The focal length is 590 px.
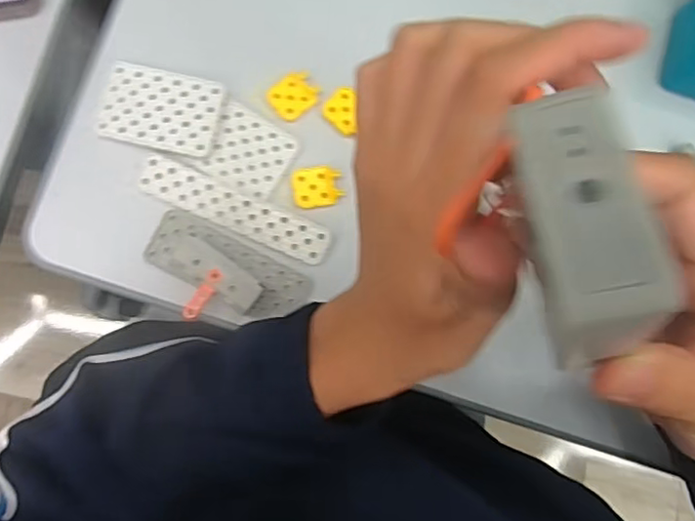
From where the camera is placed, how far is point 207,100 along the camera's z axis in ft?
1.192

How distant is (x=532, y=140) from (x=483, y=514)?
0.243 m

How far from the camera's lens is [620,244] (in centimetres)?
11.4

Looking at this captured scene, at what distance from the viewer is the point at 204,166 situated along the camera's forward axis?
364mm

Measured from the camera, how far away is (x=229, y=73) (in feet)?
1.448

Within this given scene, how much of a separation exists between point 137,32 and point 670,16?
375mm

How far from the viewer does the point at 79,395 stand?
344 mm

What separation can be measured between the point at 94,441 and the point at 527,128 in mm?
279

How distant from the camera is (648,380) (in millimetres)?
163

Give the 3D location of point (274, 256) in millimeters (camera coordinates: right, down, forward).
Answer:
(-47, -3, 366)

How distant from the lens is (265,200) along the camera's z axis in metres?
0.368

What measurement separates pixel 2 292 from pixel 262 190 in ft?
2.431

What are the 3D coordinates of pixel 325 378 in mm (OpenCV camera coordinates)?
(-10, 48, 243)

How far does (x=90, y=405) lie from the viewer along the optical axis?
32.9cm

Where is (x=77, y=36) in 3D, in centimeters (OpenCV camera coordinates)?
(-18.6, -15.3, 38.6)

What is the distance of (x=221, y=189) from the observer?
363mm
